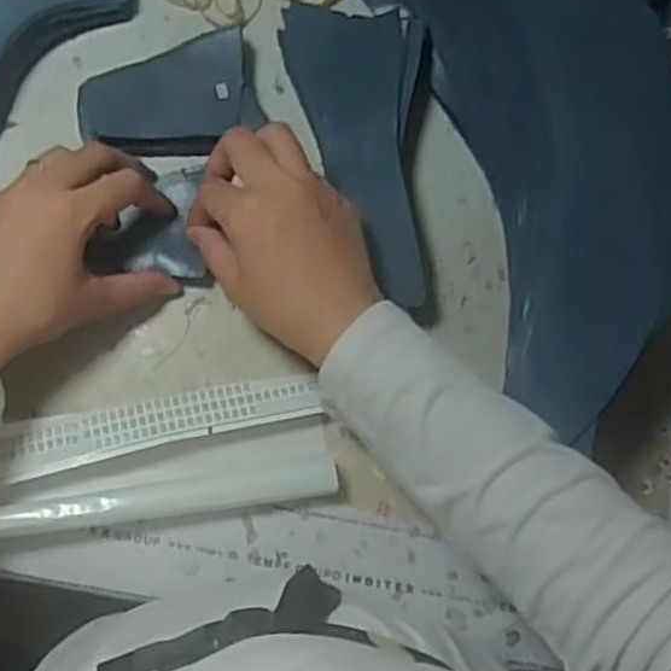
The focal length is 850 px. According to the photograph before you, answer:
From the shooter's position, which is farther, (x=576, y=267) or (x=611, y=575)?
(x=576, y=267)

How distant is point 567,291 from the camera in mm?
430

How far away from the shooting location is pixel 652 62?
45.4cm

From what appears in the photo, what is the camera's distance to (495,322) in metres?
0.503

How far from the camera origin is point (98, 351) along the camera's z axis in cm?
46.7

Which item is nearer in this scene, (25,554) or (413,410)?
(413,410)

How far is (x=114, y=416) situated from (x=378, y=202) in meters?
0.184

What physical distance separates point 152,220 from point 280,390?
0.117 meters

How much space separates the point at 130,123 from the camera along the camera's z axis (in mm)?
471

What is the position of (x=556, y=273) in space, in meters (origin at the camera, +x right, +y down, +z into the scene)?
(0.110, -0.030, 0.433)

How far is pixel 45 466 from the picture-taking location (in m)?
0.431

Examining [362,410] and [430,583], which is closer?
[362,410]

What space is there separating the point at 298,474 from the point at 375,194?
0.158 metres

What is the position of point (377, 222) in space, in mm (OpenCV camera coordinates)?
(22, -61, 471)

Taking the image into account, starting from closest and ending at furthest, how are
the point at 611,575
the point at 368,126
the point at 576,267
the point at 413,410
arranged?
the point at 611,575, the point at 413,410, the point at 576,267, the point at 368,126

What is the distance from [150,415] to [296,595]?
5.49 inches

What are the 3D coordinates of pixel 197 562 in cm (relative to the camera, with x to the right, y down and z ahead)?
(-7.5, 12.3, 44.9)

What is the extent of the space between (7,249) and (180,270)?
102mm

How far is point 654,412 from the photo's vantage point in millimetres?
506

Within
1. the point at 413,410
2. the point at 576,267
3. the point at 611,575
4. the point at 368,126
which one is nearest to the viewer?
the point at 611,575

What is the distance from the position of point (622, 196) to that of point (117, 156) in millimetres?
256

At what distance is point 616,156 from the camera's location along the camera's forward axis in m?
0.442

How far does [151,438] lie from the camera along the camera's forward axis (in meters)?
0.442
